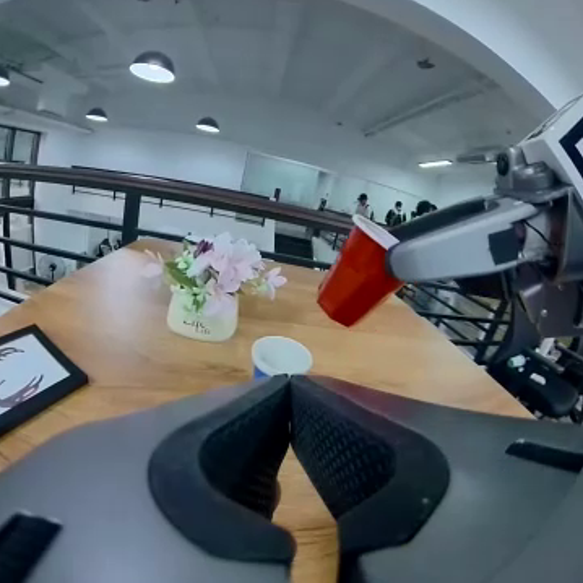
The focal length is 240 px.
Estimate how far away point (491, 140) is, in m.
3.826
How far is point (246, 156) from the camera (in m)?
5.416
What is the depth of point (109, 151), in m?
4.981
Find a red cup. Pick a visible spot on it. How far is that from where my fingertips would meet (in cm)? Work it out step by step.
Where the fingertips would meet: pixel (302, 374), depth ≈ 11.0 cm
Red cup: pixel (358, 273), depth ≈ 17.5 cm
Ahead = object depth − fingertip depth = 17.5 − 11.0 = 6.5 cm
Right of the fingertips ≈ 4.5 cm
Down from the fingertips ≈ -4.4 cm
Total distance = √(ahead² + right² + down²) = √(6.5² + 4.5² + (-4.4)²) = 9.0 cm
